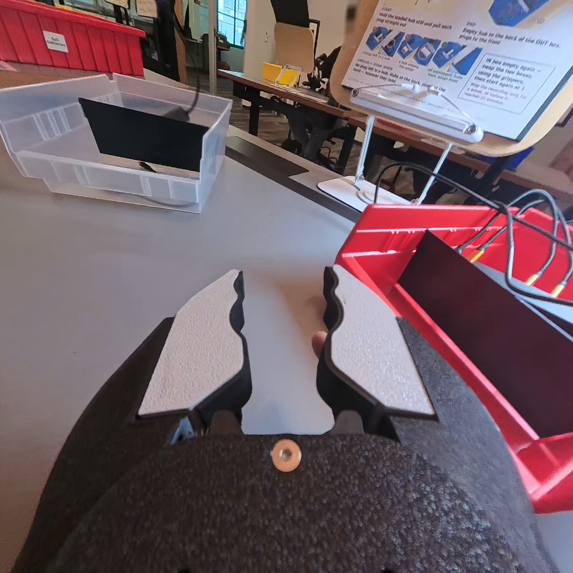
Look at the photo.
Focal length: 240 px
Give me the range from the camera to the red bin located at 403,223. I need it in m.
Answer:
0.244 meters
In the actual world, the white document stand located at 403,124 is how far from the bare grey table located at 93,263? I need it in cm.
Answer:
47.1 centimeters
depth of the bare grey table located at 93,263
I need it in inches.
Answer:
9.5 inches
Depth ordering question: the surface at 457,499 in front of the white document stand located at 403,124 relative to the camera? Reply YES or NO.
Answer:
YES
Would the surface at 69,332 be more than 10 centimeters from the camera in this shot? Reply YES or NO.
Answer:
YES
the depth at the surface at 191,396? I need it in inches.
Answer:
2.5 inches
